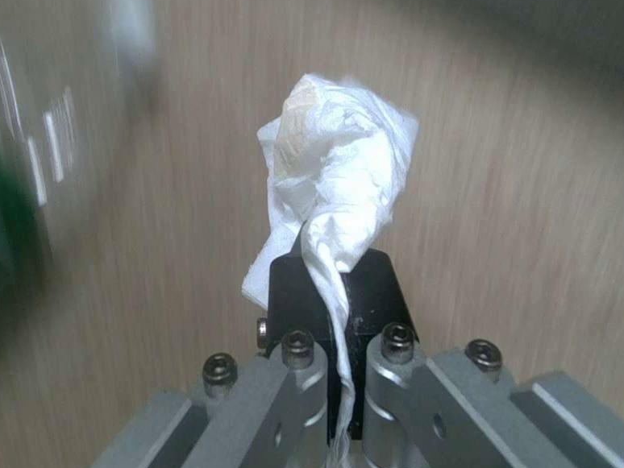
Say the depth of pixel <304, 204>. 0.146 m
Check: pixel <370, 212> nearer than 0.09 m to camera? no
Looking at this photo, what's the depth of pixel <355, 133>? 0.134 m
